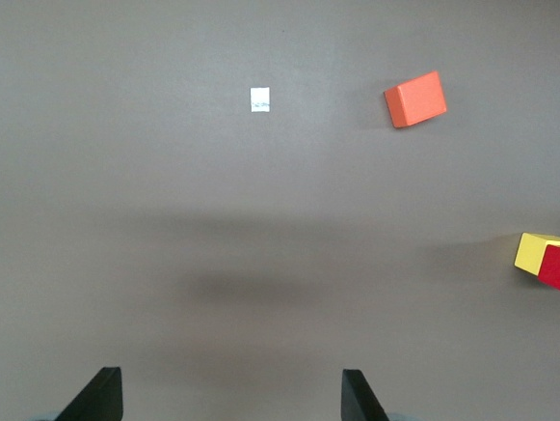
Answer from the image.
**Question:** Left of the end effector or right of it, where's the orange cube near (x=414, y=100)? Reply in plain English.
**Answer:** In the photo, the orange cube near (x=414, y=100) is found to the right of the gripper.

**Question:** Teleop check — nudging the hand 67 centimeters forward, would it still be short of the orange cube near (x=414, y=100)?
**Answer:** no

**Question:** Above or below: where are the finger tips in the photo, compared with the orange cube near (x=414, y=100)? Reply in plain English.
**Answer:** In the photo, the finger tips are below the orange cube near (x=414, y=100).

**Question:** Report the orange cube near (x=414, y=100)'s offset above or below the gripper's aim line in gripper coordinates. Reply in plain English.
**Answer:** The gripper's vertical error to the orange cube near (x=414, y=100), expressed in its own frame, is 19.7 centimeters up.

